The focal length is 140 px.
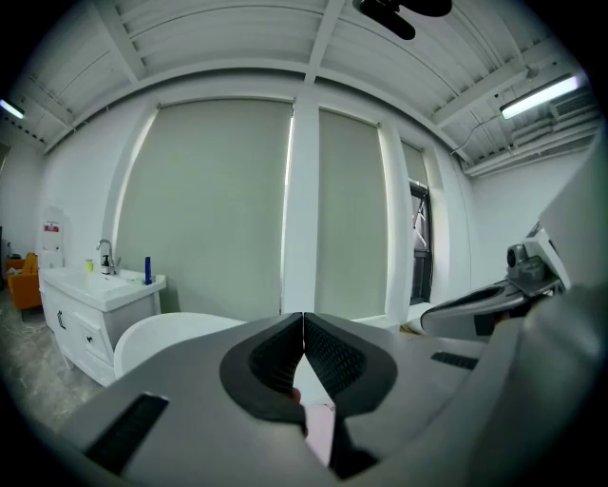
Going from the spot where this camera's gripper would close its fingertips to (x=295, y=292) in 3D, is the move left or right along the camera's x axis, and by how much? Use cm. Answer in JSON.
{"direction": "left", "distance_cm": 6.8}

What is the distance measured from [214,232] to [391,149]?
6.034ft

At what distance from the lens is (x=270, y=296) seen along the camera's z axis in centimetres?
102.5

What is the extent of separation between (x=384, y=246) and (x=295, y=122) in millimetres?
1379

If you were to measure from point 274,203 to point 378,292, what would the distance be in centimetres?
121.5

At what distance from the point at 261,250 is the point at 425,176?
2.28 m

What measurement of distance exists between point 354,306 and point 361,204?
920 mm

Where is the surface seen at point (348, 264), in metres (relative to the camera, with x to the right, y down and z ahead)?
(0.361, 0.160, 1.172)

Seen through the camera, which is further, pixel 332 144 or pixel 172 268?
pixel 332 144

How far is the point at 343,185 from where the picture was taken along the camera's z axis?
119.8cm

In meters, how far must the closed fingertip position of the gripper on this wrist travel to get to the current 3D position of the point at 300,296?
0.86

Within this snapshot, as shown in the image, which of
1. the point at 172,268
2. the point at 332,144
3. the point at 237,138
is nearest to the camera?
the point at 172,268

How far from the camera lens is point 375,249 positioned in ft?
4.08

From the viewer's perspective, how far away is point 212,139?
3.155 feet

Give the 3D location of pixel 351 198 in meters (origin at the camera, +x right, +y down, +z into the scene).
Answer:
(0.407, -0.421, 1.209)

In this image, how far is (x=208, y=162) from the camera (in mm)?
955

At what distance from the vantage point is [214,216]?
96.0cm

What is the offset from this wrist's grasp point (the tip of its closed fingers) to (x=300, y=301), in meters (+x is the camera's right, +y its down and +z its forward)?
(-0.037, 0.322, 0.814)

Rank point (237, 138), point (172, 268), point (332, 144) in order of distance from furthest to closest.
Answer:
point (332, 144) → point (237, 138) → point (172, 268)

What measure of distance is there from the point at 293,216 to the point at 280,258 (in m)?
0.32

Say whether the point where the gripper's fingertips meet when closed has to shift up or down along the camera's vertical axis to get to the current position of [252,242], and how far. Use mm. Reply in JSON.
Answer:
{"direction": "up", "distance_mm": 81}

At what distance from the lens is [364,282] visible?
3.942ft

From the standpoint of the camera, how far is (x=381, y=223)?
1271mm

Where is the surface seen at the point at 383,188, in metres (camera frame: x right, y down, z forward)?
(0.794, -0.580, 1.302)

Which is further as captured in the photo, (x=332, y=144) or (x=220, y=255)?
(x=332, y=144)

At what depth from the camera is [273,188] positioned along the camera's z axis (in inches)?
42.05

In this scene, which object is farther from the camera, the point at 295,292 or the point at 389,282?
the point at 389,282
